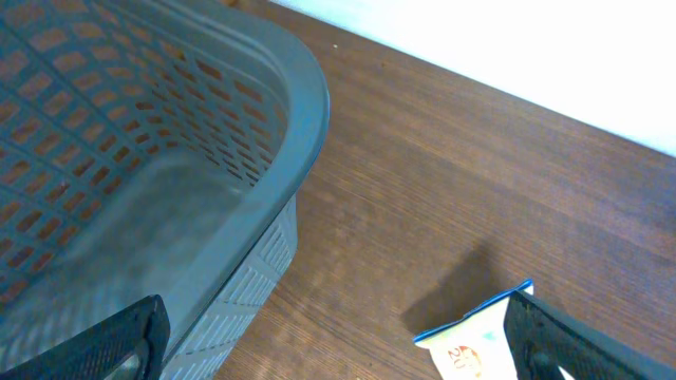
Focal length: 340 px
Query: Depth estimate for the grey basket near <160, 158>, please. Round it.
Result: 0.45 metres.
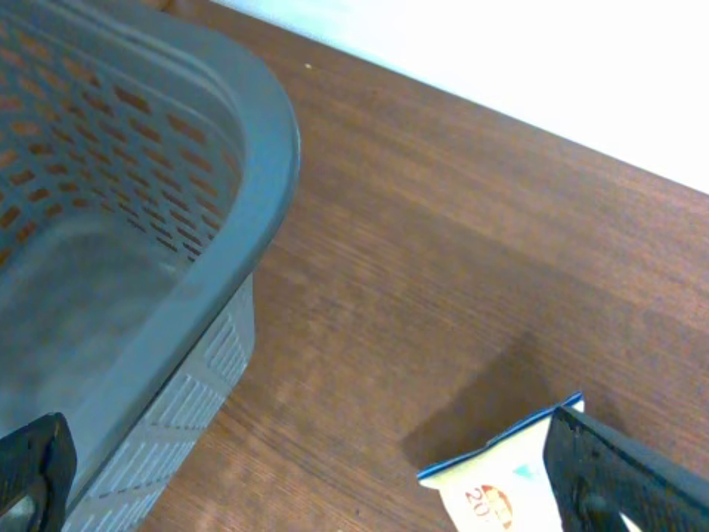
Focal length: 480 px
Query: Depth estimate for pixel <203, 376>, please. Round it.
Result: 0.26 metres.
